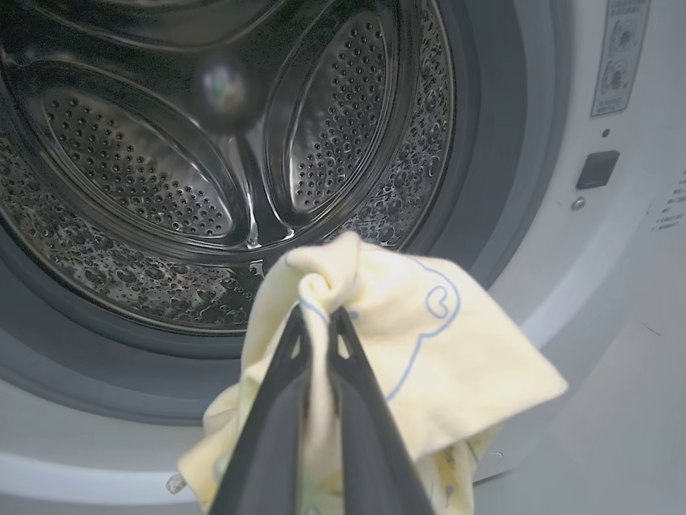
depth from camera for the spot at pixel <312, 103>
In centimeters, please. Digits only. 48.5
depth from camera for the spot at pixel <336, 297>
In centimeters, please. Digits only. 10.1
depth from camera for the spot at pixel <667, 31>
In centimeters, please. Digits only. 17.9
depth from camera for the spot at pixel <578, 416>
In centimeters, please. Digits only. 59.0
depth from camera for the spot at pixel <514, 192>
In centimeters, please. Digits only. 21.1
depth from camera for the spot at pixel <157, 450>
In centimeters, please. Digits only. 24.5
